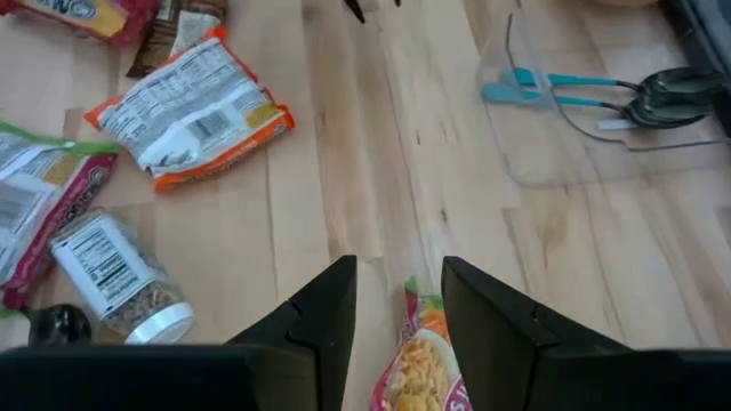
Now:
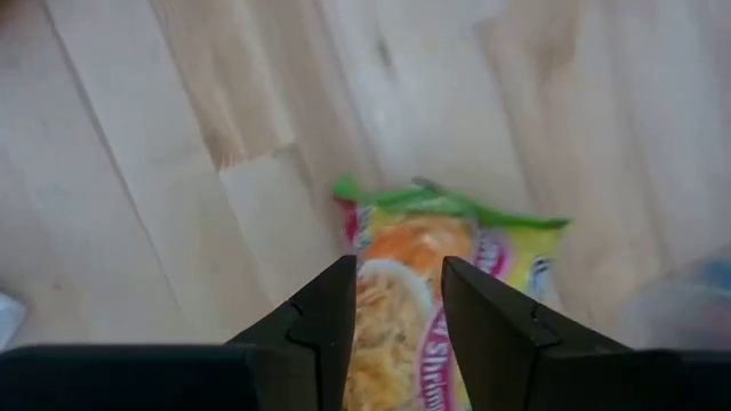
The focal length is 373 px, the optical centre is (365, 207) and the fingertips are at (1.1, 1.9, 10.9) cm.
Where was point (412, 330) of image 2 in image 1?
[442, 388]
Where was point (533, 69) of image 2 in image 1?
[539, 242]
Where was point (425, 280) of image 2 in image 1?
[454, 352]
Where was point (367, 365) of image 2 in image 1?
[407, 409]
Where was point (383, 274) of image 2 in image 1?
[428, 340]
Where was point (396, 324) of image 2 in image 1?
[432, 381]
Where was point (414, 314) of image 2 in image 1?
[444, 376]
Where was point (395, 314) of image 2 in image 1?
[432, 373]
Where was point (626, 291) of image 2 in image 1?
out of view
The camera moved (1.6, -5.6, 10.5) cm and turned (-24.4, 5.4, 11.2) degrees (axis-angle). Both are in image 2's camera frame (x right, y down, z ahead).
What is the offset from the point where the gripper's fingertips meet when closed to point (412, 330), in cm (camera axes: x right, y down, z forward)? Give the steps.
Match in image 1: (442, 388)
Lens distortion: small
Corrected for the turn = (442, 388) rotated by (24.4, -5.4, -11.2) degrees = (416, 203)
Shift in y = 203 - 330 = -127 px
Pixels from centre = 203 - 207 = -4 px
Depth = (focal length * move down - pixels from centre * move ahead) / shift = (373 * (-5.6) - (-4) * 10.5) / (-127) = (-2088.8 - (-42)) / (-127) = -2046.8 / (-127) = 16.1 cm
Right of the camera = (x - centre x) * depth / focal length = (412 - 365) * 16.1 / 373 = 2.0 cm
Down from the camera = (y - centre y) * depth / focal length = (330 - 207) * 16.1 / 373 = 5.3 cm
Offset = (right, down, depth) - fingertips = (2.0, 5.3, 16.1) - (1.1, 1.9, 10.9) = (0.9, 3.4, 5.2) cm
Between the fingers? no
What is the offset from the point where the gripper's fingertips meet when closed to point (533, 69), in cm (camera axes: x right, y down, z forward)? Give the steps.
Match in image 1: (539, 242)
Lens distortion: small
Corrected for the turn = (539, 242) rotated by (24.4, -5.4, -11.2) degrees = (496, 48)
Shift in x = 496 - 533 = -37 px
Pixels from centre = 496 - 365 = 131 px
Depth = (focal length * move right - pixels from centre * move ahead) / shift = (373 * 1.6 - 131 * 10.5) / (-37) = (596.8 - 1375.5) / (-37) = -778.7 / (-37) = 21.0 cm
Right of the camera ~ 9.6 cm
Down from the camera ~ -7.9 cm
Offset = (right, down, depth) - fingertips = (9.6, -7.9, 21.0) - (1.1, 1.9, 10.9) = (8.5, -9.8, 10.1) cm
Between the fingers? no
